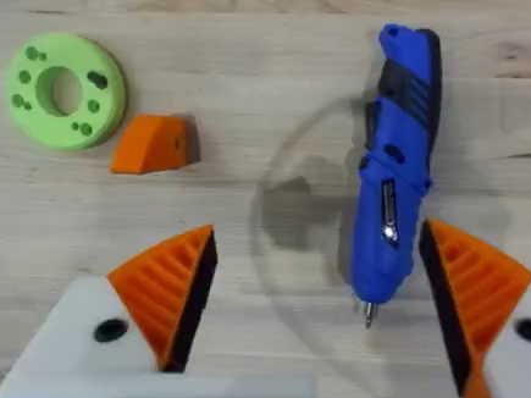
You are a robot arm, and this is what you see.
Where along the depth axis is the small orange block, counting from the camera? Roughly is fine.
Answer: ~0.30 m
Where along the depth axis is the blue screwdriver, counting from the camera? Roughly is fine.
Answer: ~0.32 m
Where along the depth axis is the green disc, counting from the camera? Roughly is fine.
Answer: ~0.36 m
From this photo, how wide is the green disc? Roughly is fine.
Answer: ~0.09 m
